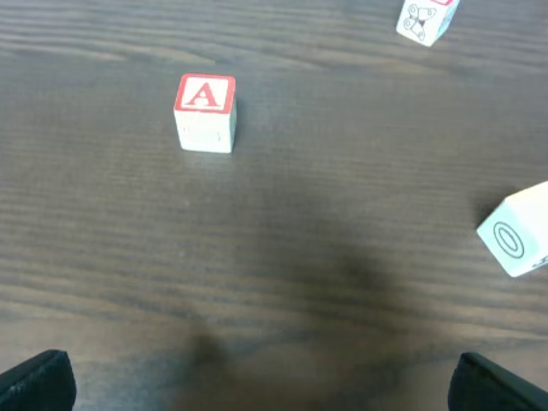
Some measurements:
Would moving the block @ <538, 225> rightward in the camera view bring it horizontally closer to the cube @ <425, 18>?
no
Which image half, left or right, should the arm drop a lid in so it shares a side with the block @ <538, 225>?
right
If the gripper moves right in the camera's view, relative to the cube @ <425, 18> is it heading toward it or away from it?
toward it
Sweeping your gaze down the frame from its upper edge, which would you notice first, the block @ <538, 225> or the cube @ <425, 18>?
the cube
If the only one of the cube @ <425, 18> and the block @ <538, 225> left unmoved is the one nearest the lens, is the cube @ <425, 18> left unmoved?
no
If a fog effect that thickens with distance were added to this image, which of the cube @ <425, 18> or the block @ <538, 225> would look more washed out?
the cube
